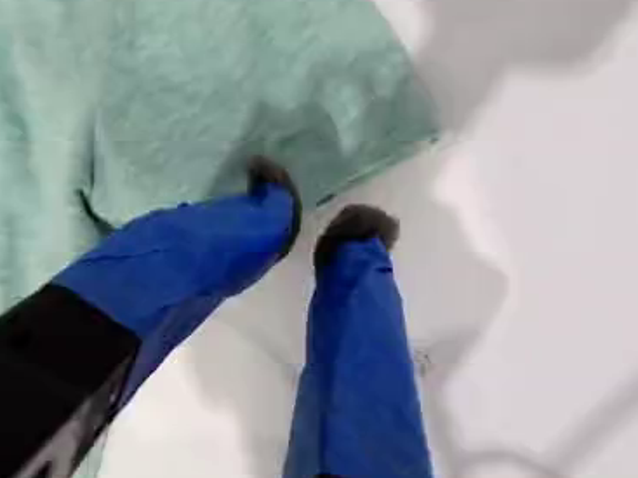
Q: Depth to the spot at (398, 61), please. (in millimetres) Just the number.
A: 192
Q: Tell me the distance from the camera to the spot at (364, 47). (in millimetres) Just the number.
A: 194
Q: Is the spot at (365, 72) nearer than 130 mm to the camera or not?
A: no
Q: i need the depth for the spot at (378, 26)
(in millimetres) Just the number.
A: 193
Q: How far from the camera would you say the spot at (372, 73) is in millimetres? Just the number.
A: 195
